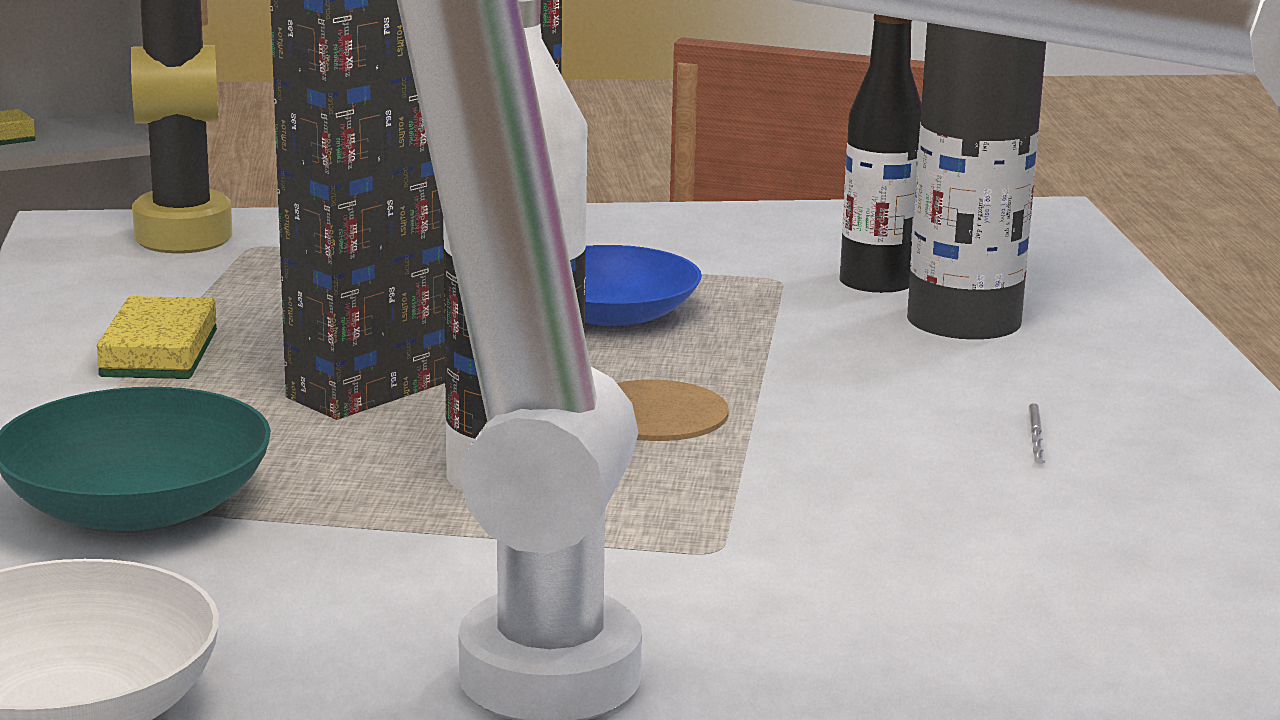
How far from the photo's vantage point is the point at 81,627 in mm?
1218

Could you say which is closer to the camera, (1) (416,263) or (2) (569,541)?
(2) (569,541)

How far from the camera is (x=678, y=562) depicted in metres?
1.34

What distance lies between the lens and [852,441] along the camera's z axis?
1517 mm

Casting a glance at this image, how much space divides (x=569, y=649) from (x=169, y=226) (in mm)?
800

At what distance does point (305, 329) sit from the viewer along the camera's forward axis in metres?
1.53

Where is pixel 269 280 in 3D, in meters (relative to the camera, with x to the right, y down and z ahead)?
(-0.295, -0.063, 1.793)

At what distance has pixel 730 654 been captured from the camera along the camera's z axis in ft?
4.06

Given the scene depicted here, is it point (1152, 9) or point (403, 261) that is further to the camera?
point (403, 261)

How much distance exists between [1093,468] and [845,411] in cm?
18.0

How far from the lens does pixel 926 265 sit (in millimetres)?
1701

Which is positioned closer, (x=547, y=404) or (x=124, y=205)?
(x=547, y=404)

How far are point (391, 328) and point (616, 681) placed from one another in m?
0.45

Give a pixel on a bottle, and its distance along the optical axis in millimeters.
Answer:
(882,166), 1760 millimeters

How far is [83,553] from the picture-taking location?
52.62 inches

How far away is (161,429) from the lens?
4.778ft

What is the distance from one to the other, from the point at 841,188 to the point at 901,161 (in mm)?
1213

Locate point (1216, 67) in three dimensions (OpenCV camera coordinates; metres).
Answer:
(0.261, -0.132, 1.022)
